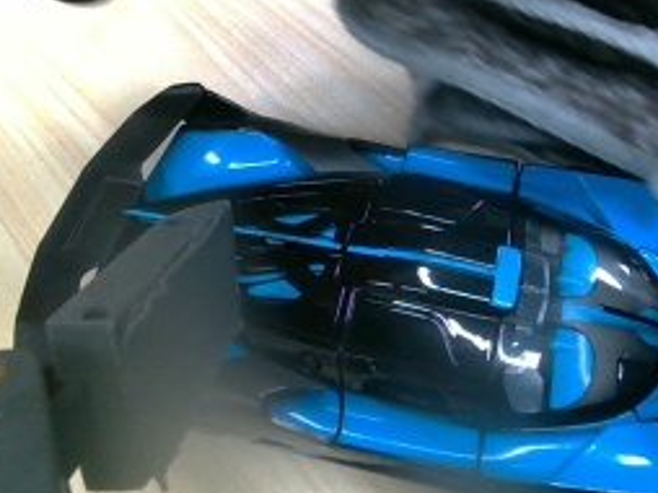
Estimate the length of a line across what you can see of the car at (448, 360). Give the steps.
True size ≈ 6.2 cm
Edges: (427, 470), (489, 157)
Size in the image = √((489 - 427)² + (470 - 157)²) = 319 px
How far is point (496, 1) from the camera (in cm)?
10.4
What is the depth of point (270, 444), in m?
0.118
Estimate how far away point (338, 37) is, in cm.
18.0
